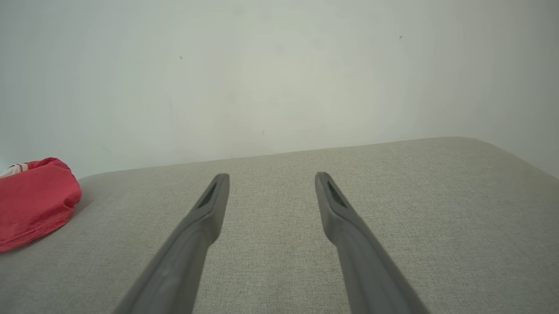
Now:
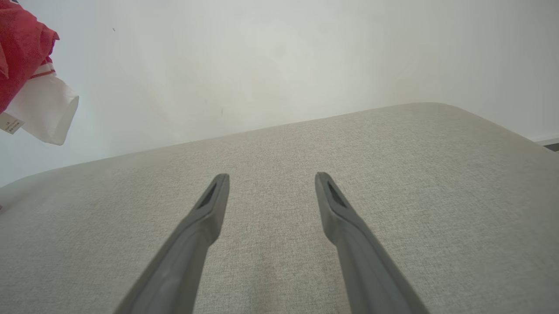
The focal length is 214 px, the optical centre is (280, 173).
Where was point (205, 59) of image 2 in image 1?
[256, 87]
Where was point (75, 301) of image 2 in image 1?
hidden
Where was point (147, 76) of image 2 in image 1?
[205, 98]
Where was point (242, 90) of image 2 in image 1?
[284, 115]
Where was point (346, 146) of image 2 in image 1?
[384, 175]
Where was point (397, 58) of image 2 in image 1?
[433, 94]
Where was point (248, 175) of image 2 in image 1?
[296, 193]
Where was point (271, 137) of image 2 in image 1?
[313, 160]
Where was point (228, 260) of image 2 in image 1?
[285, 262]
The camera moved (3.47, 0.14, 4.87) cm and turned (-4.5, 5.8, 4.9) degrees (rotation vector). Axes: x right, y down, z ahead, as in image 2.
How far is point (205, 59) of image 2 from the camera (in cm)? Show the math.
In image 1: (256, 87)
Lens distortion: small
With the camera's turn undone = (256, 87) rotated by (4.5, -5.8, -4.9) degrees = (224, 68)
Shift in x = 224 - 205 = 19 px
Pixels from centre = 224 - 280 = -56 px
Depth = (focal length * move right - pixels from centre * move ahead) / shift = (214 * 3.47 - (-56) * 4.87) / 19 = (742.58 - (-272.72)) / 19 = 1015.3 / 19 = 53.4 cm
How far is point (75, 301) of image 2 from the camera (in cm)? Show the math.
In image 1: hidden, so can't triangulate
Depth by eye ~ 17.7 cm
